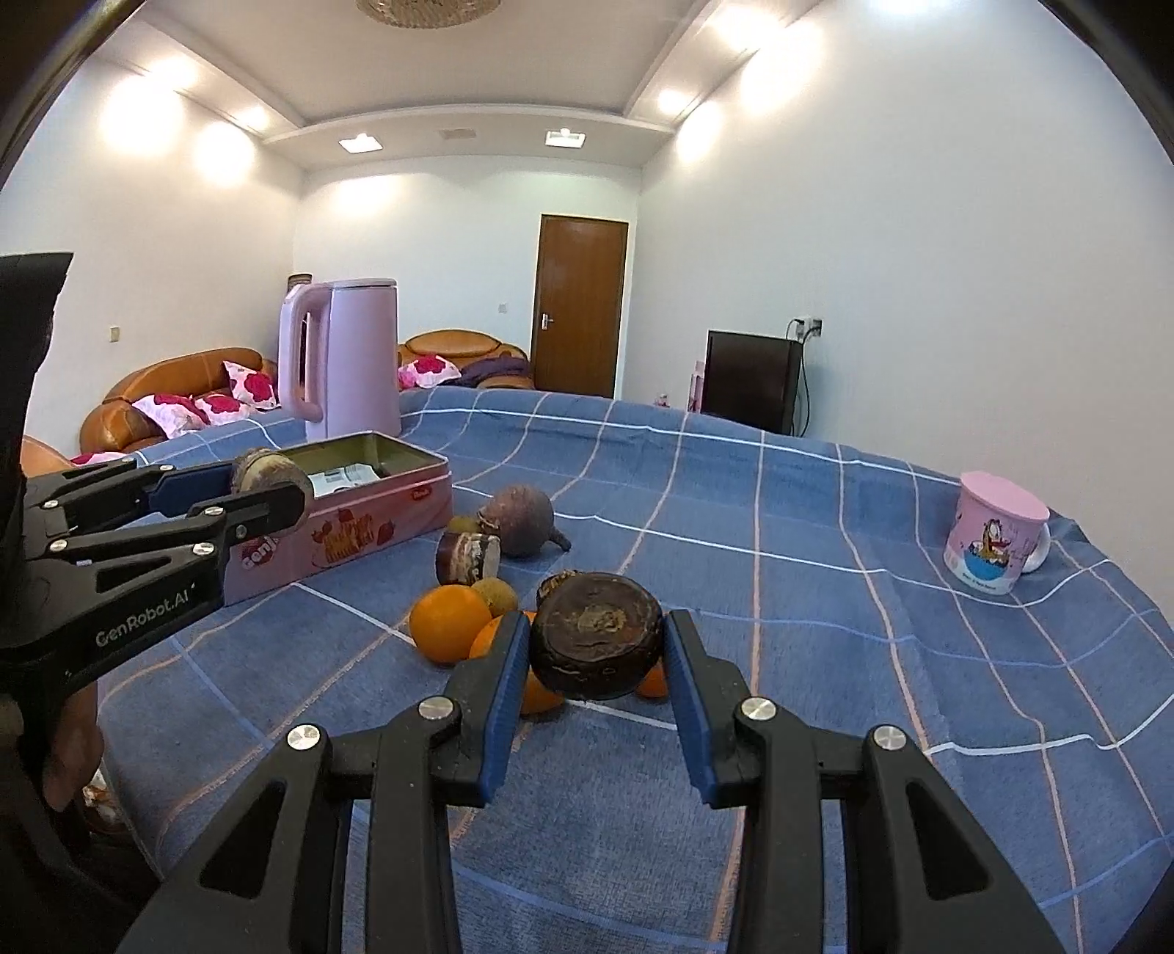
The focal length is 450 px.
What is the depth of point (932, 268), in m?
0.907
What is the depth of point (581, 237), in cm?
389.2
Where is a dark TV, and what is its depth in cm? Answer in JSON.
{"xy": [752, 372], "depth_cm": 175.6}
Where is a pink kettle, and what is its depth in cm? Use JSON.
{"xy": [340, 346], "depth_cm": 45.4}
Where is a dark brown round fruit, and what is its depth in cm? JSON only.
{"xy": [596, 634], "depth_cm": 10.9}
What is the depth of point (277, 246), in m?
3.016
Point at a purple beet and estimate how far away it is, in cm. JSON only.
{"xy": [519, 514], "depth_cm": 27.6}
